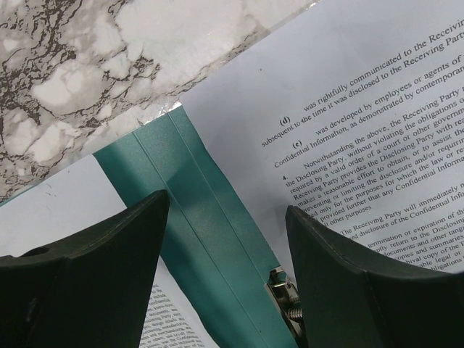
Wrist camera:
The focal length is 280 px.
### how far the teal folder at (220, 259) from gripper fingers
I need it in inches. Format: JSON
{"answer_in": 1.4}

